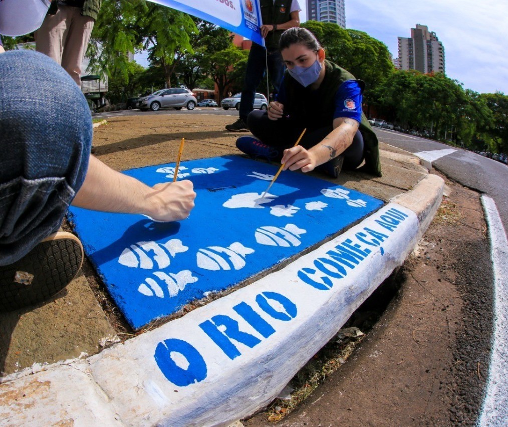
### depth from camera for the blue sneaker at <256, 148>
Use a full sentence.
The blue sneaker at <256, 148> is at a depth of 96.0 in.

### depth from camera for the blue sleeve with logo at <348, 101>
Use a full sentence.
The blue sleeve with logo at <348, 101> is at a depth of 82.5 in.

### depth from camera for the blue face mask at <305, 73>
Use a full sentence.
The blue face mask at <305, 73> is at a depth of 85.8 in.

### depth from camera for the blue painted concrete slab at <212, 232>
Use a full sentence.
The blue painted concrete slab at <212, 232> is at a depth of 62.7 in.

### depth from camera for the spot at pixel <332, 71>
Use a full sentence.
The spot at pixel <332, 71> is at a depth of 86.4 in.

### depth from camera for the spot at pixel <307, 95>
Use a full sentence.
The spot at pixel <307, 95> is at a depth of 90.0 in.

